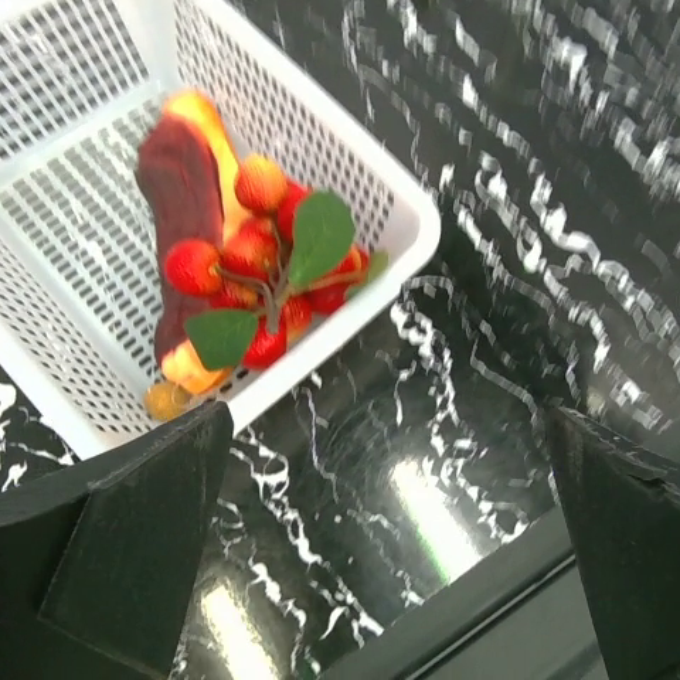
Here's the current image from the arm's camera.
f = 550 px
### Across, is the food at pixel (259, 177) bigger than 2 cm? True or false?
true

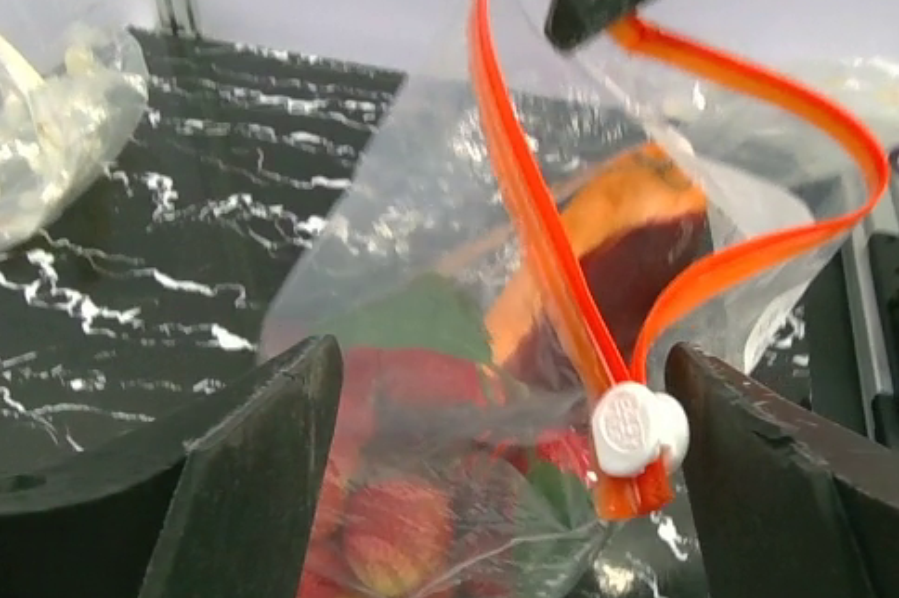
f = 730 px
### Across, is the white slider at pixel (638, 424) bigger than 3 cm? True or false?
false

